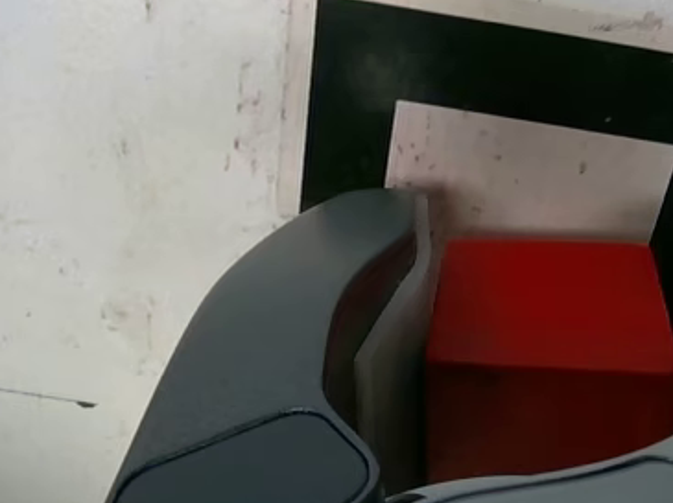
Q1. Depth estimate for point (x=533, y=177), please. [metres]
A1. 0.154 m

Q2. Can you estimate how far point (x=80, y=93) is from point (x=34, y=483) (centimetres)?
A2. 11.6 cm

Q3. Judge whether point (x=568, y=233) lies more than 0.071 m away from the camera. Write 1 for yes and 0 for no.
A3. 1

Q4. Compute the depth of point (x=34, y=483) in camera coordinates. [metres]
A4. 0.210 m

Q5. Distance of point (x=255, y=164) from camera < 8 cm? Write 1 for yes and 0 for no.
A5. 0

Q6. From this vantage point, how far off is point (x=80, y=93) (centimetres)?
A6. 15.9 cm

